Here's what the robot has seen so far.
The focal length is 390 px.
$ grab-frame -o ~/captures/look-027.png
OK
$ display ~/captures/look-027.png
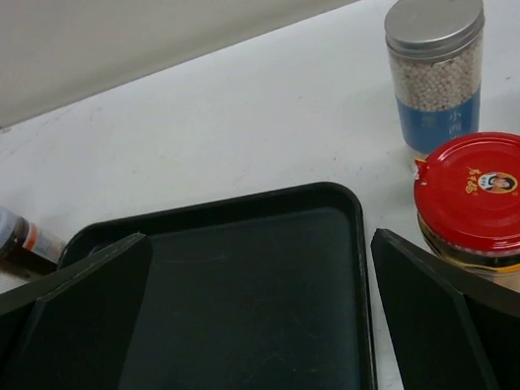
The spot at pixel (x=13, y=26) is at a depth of 623mm.
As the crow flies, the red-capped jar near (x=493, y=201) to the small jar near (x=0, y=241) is 432mm.
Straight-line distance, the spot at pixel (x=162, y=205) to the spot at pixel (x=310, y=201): 189mm.
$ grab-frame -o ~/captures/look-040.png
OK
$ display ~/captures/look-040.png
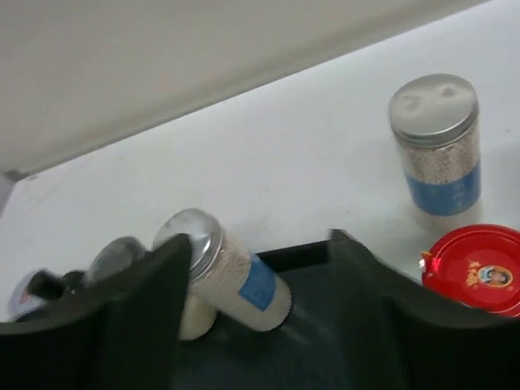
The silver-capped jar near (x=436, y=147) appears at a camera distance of 259mm.
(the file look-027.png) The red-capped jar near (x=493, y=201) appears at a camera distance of 170mm.
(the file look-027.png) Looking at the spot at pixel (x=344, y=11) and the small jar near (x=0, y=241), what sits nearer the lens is the small jar near (x=0, y=241).
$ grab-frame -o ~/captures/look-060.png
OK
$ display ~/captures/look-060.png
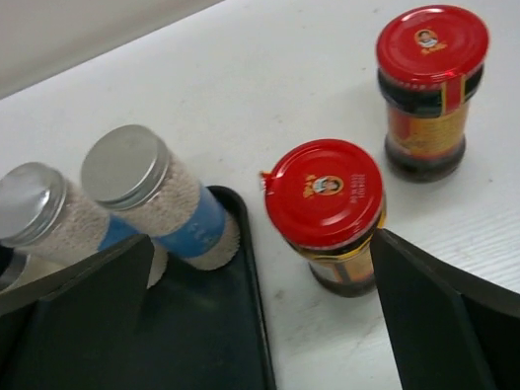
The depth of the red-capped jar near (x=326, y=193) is 207mm.
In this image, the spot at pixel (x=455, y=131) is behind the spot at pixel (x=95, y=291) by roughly 167mm.
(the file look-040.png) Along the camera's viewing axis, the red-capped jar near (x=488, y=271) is 202mm out.
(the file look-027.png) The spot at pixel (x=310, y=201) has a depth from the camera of 366mm.
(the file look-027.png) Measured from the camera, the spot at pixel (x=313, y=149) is 413mm away.
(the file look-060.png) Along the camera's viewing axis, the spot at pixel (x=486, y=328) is 67mm out.
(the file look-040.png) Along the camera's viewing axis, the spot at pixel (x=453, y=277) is 208mm out.
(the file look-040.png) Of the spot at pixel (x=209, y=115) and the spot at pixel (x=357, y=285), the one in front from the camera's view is the spot at pixel (x=357, y=285).
